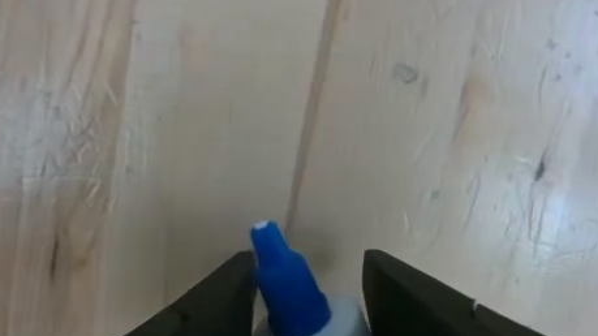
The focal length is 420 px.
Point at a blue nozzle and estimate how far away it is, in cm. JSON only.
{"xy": [283, 284], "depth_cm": 9.0}
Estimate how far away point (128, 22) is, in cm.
9.0
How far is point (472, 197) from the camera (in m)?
0.119
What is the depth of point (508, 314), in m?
0.130
